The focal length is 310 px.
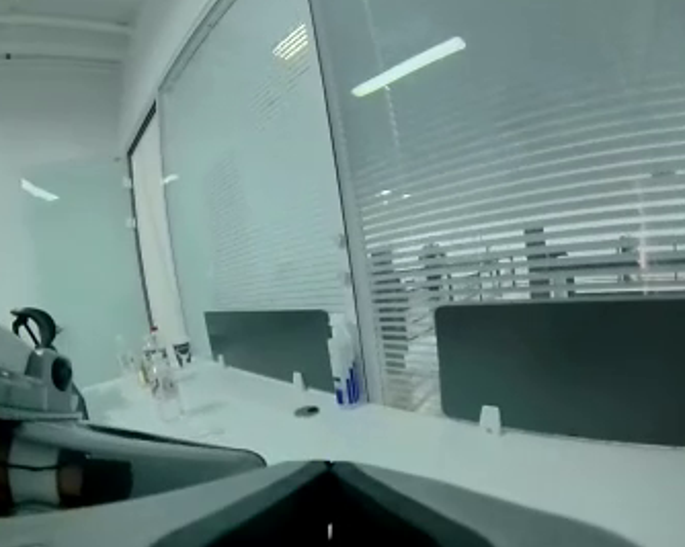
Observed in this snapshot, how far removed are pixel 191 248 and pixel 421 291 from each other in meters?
1.14

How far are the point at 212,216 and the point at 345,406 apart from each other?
0.92 m

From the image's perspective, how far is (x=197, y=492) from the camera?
0.224 feet

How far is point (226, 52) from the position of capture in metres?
1.08

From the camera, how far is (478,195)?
0.56m

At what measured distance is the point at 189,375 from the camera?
3.729 ft

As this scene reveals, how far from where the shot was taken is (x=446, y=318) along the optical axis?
1.873 feet

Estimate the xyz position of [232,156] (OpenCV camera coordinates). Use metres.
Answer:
(-0.400, -0.437, 1.081)

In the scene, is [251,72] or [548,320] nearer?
[548,320]

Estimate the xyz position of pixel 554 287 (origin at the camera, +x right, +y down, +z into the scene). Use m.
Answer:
(0.360, 0.018, 0.471)

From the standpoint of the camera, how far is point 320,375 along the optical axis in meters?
0.83

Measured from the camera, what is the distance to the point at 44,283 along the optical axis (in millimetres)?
1682

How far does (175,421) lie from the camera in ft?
2.33

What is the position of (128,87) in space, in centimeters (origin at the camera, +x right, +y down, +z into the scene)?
(-164.5, -150.5, 195.7)

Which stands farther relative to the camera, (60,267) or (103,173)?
(103,173)

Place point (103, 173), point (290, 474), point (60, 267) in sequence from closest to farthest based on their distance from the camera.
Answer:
point (290, 474) < point (60, 267) < point (103, 173)

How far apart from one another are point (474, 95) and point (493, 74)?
52mm

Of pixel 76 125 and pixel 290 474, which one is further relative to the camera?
pixel 76 125

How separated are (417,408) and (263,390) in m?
0.49

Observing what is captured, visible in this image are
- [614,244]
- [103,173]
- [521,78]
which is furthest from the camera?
[103,173]

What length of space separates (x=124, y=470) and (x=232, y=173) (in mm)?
1144

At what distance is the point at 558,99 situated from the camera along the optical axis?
0.44m

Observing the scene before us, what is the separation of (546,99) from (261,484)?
2.127 ft
